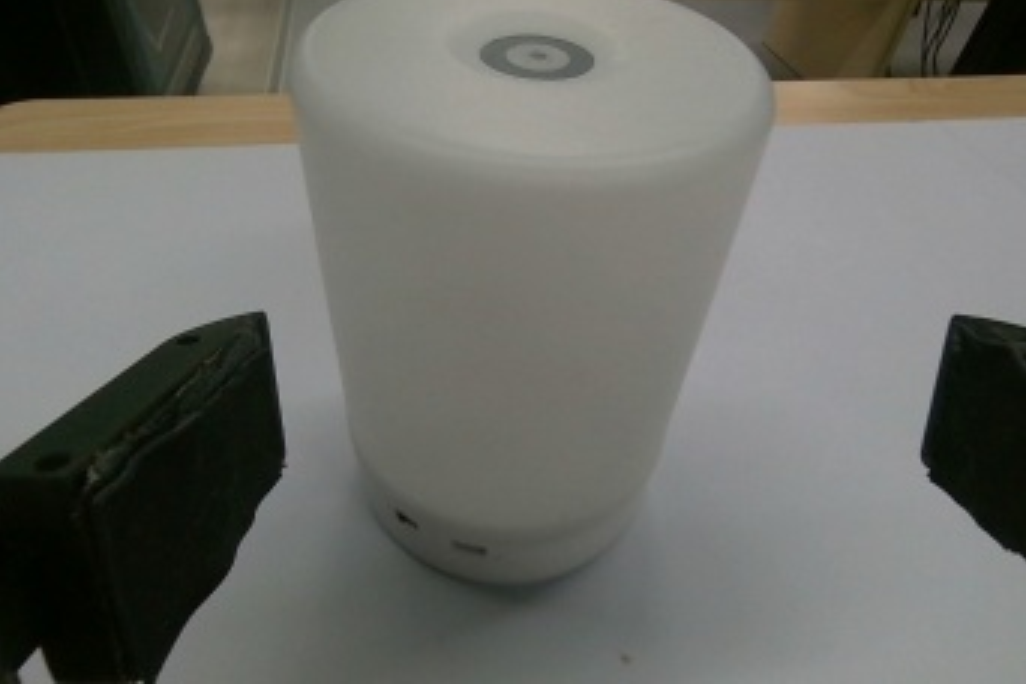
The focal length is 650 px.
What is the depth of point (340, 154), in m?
0.10
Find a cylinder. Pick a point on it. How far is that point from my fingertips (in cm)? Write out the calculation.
Where the fingertips would meet: pixel (591, 335), depth ≈ 11.2 cm
Cylinder: pixel (529, 265), depth ≈ 9.7 cm
Ahead = object depth − fingertip depth = 9.7 − 11.2 = -1.5 cm
Right of the fingertips ≈ -1.0 cm
Down from the fingertips ≈ -1.1 cm
Distance = √(ahead² + right² + down²) = √((-1.5)² + (-1.0)² + (-1.1)²) = 2.1 cm
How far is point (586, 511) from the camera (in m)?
0.15
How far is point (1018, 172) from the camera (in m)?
0.34
